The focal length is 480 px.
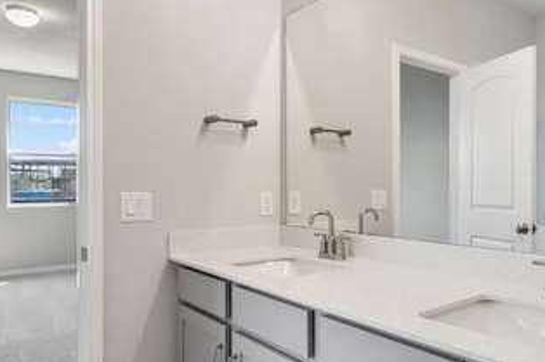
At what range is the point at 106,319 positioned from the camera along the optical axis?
208 cm

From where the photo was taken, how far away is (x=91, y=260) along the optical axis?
2040 mm

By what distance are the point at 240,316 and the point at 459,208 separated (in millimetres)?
850

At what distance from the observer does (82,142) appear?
2.06m

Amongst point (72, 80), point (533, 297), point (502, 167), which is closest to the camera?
point (533, 297)

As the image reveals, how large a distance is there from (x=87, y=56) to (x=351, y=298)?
143 cm

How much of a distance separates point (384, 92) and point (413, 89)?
0.18 metres

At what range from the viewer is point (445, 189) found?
1696 mm

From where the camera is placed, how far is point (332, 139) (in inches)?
89.0

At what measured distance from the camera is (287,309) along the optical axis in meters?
1.45

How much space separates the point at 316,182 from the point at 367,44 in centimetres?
69

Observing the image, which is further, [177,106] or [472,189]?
[177,106]

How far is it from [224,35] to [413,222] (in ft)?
4.20

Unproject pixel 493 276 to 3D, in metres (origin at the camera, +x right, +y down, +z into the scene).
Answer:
(0.71, 0.31, 1.44)

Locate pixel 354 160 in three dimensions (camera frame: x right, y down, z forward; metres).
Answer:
(0.38, -0.09, 2.15)

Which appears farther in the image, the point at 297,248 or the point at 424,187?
the point at 297,248

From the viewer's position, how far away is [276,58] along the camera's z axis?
253 cm

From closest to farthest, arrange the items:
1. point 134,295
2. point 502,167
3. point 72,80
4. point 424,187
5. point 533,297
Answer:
1. point 533,297
2. point 502,167
3. point 424,187
4. point 134,295
5. point 72,80

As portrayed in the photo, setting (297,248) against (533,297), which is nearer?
(533,297)

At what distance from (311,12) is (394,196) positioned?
40.4 inches

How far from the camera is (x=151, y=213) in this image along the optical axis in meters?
2.18

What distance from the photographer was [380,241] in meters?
1.95

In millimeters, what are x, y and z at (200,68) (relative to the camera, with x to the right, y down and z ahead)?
(-307, -514, 2304)
